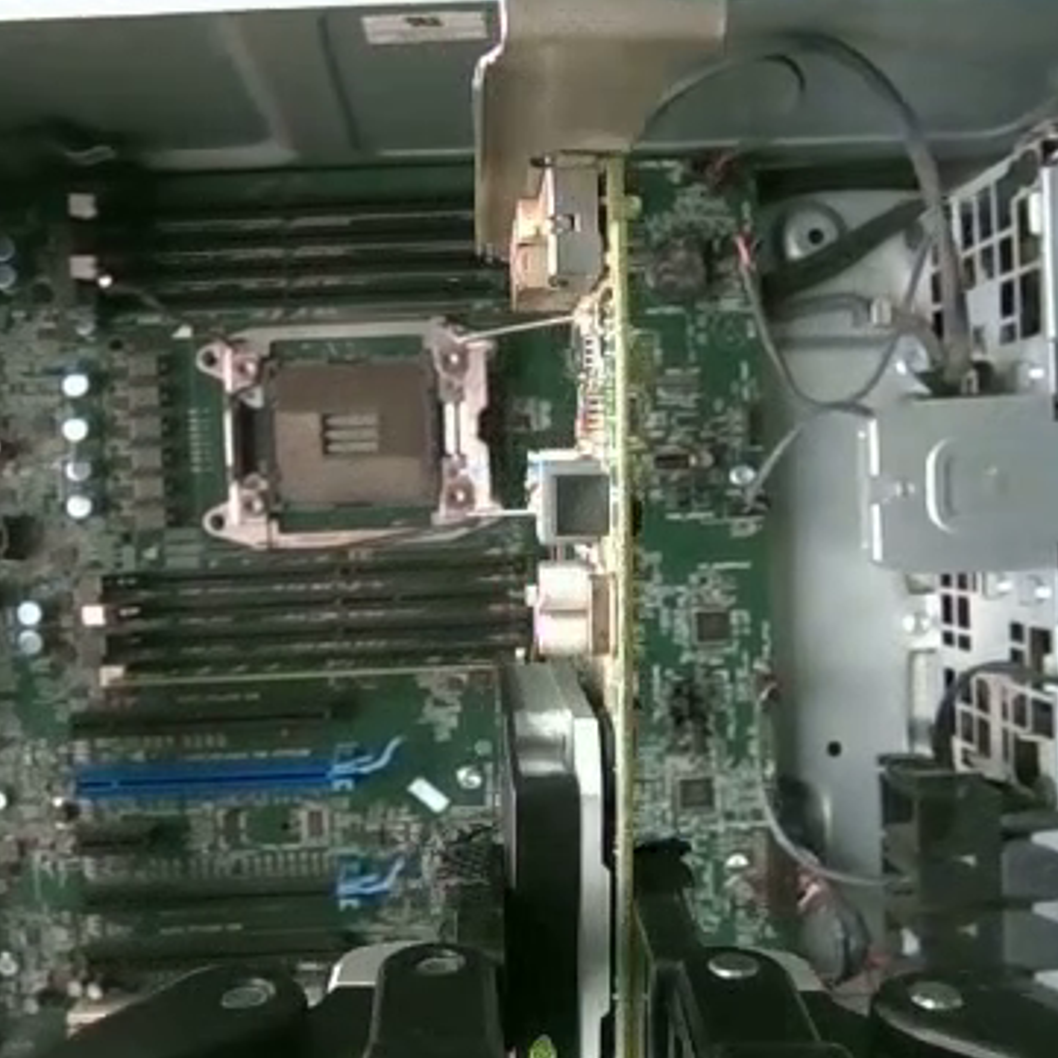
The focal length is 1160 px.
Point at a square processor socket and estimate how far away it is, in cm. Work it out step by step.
Pixel: (350, 423)
Endpoints: (226, 439), (478, 430)
Apparent size = √((478 − 226)² + (439 − 430)²) = 252 px
True size ≈ 8.6 cm
Distance from the camera = focal length × true size ÷ apparent size = 1160 × 8.6 ÷ 252 = 39.6 cm
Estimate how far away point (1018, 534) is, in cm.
32.4
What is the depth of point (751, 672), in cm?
40.6
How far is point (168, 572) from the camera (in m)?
0.40
